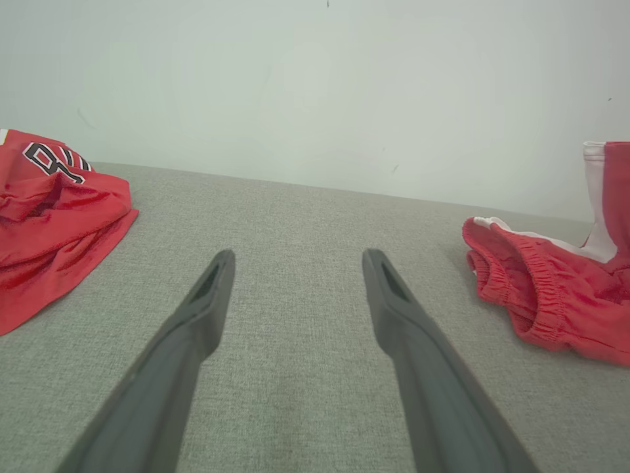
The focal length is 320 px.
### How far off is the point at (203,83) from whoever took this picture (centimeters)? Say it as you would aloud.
fifty-six centimetres

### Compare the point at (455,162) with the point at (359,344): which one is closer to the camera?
the point at (359,344)

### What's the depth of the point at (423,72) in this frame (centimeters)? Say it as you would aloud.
fifty-nine centimetres

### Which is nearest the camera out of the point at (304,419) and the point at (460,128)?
the point at (304,419)

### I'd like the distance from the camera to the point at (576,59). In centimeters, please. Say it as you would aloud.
sixty centimetres

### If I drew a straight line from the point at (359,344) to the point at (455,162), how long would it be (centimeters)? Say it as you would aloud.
fifty-seven centimetres

